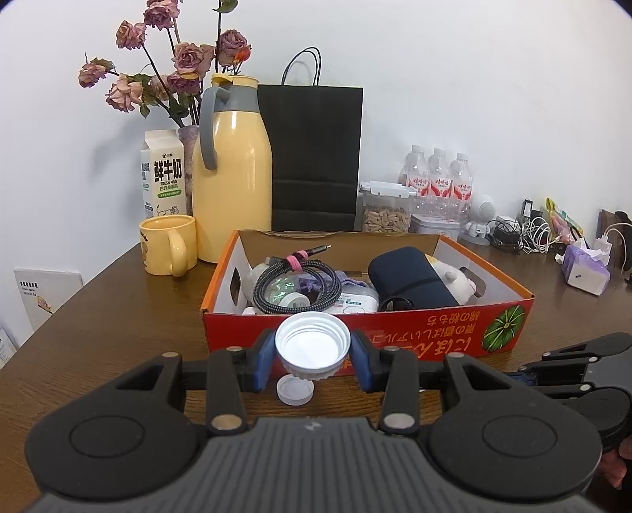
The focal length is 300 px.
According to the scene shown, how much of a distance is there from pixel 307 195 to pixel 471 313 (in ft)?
1.384

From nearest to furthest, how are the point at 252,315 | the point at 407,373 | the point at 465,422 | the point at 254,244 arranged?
the point at 465,422
the point at 407,373
the point at 252,315
the point at 254,244

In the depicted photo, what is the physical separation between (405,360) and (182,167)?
0.550m

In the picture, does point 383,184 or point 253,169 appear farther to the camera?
point 383,184

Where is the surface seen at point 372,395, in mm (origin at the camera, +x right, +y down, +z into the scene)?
(49, 112, 229)

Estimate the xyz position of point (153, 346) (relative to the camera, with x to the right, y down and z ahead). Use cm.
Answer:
(-16.6, 8.6, 26.5)

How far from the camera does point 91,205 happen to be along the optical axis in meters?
0.654

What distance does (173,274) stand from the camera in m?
0.391

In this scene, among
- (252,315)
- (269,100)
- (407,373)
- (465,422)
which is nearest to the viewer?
(465,422)

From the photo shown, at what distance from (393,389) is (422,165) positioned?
683mm

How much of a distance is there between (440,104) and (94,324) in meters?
0.825

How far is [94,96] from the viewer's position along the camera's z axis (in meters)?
0.540

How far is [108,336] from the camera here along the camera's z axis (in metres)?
0.266

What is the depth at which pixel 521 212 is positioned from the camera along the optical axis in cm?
72.1

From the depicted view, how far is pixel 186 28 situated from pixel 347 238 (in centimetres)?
66.1

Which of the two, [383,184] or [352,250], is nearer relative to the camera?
[352,250]

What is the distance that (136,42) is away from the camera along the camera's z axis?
1.214ft

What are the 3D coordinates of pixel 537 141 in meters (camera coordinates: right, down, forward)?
(0.683, -0.373, 0.650)

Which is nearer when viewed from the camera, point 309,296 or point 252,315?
point 252,315

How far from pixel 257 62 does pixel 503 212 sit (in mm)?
780

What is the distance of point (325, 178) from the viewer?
1.876ft

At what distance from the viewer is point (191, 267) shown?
450mm

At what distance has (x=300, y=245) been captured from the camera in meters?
0.431
